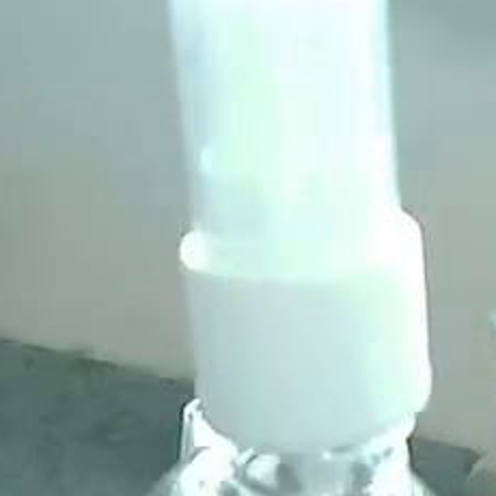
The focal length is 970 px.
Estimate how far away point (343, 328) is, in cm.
8.8
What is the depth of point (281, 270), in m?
0.085
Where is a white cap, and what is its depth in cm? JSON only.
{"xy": [300, 255], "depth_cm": 8.5}
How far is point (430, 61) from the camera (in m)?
0.435
